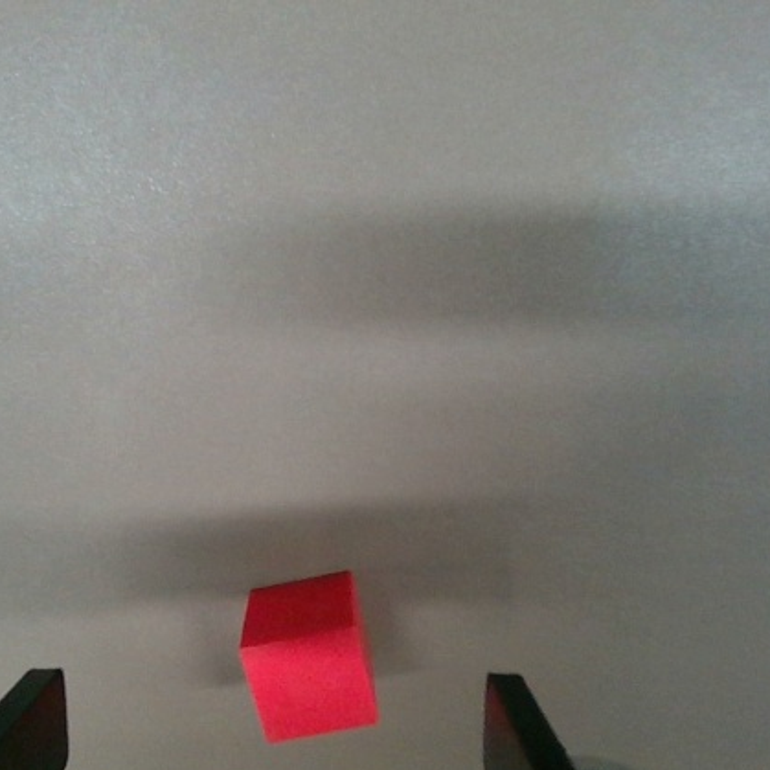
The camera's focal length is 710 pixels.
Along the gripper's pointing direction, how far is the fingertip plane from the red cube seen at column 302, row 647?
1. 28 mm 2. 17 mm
1.
